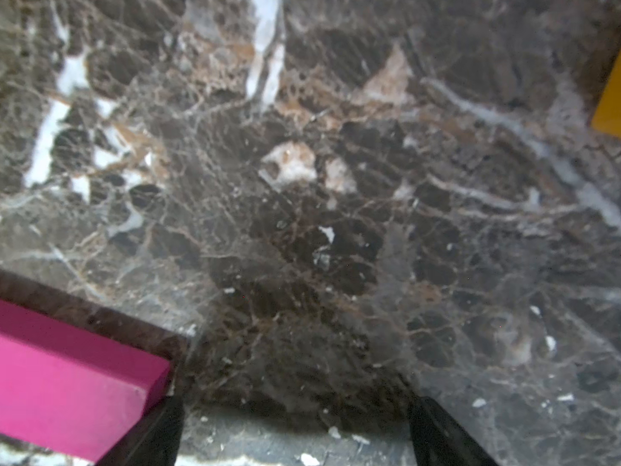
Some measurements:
The lateral offset of the pink bar from the gripper fingertips is 3.0 inches left.
To aim directly at the pink bar, the end effector must shift, in its own camera frame, up.
